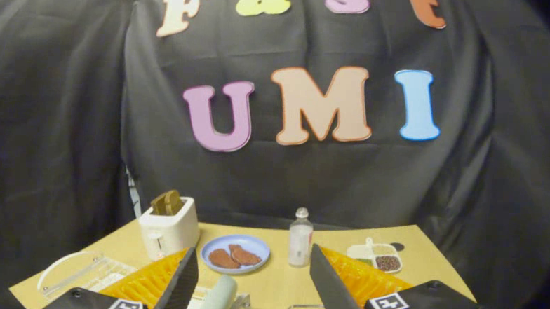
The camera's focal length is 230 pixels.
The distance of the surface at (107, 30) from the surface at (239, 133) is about 90.3 cm.
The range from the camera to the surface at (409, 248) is 56.9 cm.
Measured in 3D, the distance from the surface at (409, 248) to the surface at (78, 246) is 120.7 cm.
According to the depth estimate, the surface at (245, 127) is 87.0 cm from the camera.
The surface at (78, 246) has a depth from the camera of 58.6 cm.
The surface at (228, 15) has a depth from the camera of 79.7 cm.
